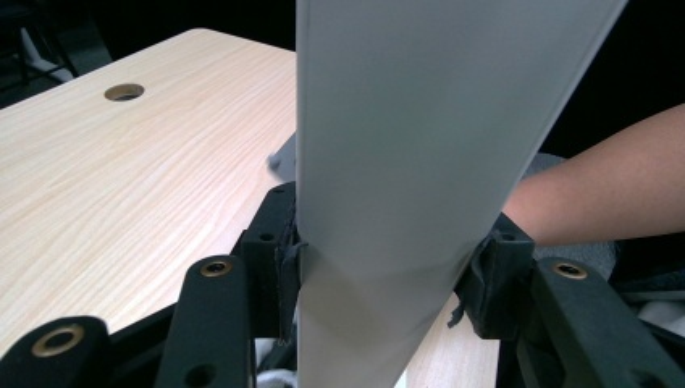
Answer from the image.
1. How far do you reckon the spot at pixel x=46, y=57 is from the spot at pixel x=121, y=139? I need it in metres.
1.695
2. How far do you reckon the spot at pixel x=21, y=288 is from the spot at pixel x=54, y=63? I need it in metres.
1.776
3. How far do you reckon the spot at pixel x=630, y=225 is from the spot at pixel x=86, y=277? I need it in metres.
0.418
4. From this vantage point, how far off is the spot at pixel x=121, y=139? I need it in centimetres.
40.1
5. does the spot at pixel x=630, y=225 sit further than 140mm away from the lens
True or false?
True.
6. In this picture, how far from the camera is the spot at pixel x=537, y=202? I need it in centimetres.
27.3
